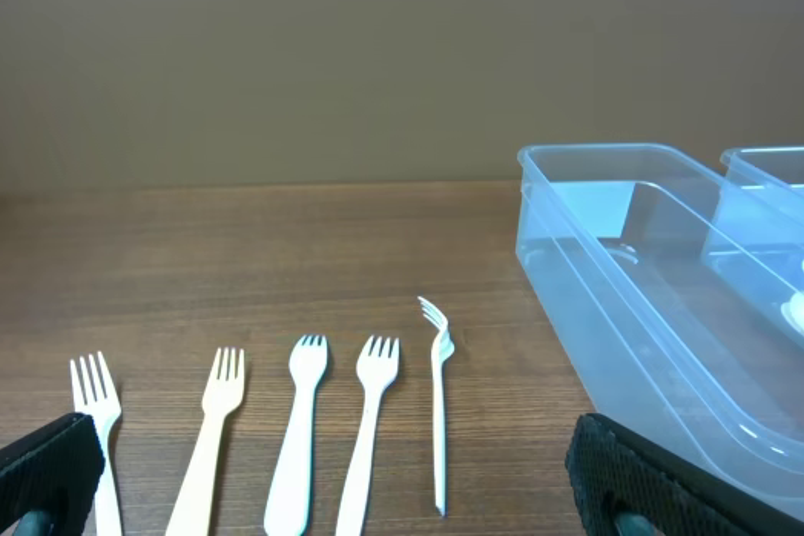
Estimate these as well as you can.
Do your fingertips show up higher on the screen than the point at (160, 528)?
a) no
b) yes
b
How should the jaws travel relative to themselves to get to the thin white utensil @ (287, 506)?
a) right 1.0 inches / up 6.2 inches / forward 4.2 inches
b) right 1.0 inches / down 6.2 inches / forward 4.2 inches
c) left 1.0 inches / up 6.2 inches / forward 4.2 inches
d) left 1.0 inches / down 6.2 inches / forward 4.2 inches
d
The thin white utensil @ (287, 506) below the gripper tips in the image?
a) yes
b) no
a
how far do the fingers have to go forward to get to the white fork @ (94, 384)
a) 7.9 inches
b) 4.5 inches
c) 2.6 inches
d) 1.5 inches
a
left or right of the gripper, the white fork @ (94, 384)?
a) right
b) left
b
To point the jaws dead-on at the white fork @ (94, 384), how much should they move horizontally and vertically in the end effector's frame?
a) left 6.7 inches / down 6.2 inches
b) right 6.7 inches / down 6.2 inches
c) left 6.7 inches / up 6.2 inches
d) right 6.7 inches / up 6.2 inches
a
